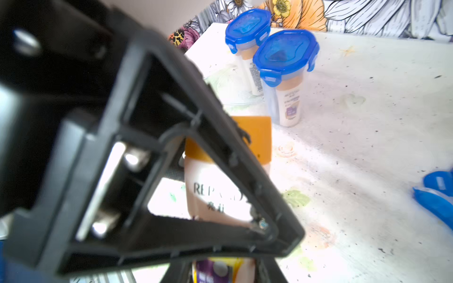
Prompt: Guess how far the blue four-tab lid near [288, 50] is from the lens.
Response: approx. 23.0 cm

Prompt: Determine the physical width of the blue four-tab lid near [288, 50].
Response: approx. 8.8 cm

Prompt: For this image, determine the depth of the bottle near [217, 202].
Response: approx. 7.3 cm

